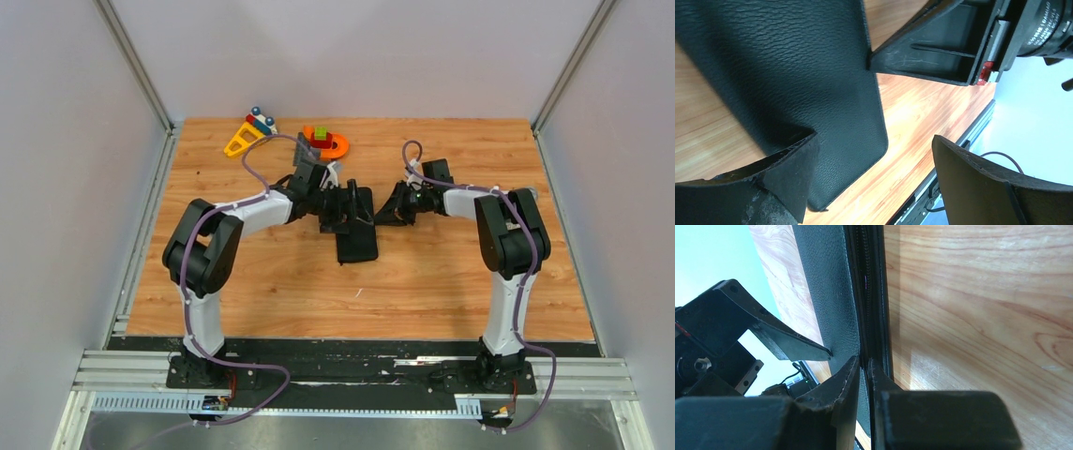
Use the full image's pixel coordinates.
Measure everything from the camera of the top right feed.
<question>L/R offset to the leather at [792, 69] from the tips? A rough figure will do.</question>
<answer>Looks like 2 inches to the left.</answer>
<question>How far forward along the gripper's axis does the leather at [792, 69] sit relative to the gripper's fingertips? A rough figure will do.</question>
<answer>1 inch or so.</answer>
